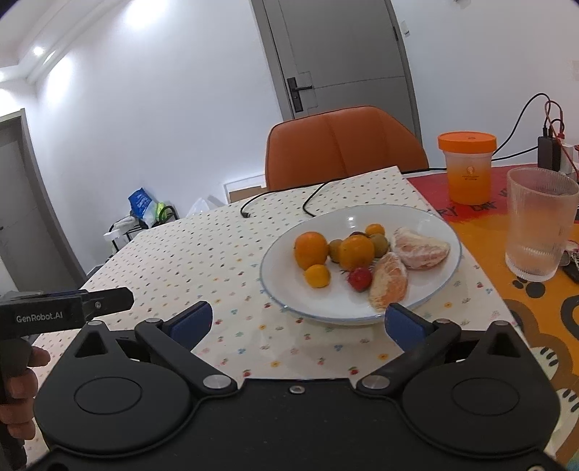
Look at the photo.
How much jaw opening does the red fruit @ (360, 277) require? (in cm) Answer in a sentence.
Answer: The width of the red fruit @ (360, 277) is 2.4 cm.
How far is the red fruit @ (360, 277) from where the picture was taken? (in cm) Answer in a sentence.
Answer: The distance between the camera and the red fruit @ (360, 277) comes out to 25.7 cm.
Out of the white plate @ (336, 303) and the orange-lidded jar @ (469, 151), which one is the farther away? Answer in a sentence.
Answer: Looking at the white plate @ (336, 303) and the orange-lidded jar @ (469, 151), the one further back is the orange-lidded jar.
